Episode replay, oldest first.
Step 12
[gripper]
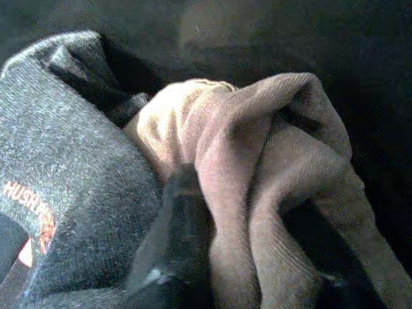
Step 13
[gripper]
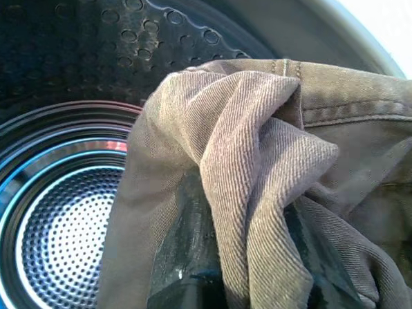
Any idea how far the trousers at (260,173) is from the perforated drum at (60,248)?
610mm.

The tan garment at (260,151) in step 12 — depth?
71mm.

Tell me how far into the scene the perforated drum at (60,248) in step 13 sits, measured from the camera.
558mm.

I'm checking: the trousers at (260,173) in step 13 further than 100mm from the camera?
No.

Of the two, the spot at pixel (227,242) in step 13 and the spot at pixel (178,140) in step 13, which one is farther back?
The spot at pixel (178,140) in step 13.

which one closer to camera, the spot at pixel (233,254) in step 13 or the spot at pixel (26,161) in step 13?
The spot at pixel (233,254) in step 13.

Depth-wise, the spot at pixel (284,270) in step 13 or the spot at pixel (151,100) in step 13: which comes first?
The spot at pixel (284,270) in step 13.

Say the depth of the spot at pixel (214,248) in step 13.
59mm.

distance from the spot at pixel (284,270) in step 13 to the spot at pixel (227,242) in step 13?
12mm.

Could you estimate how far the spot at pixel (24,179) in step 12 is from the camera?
120mm.

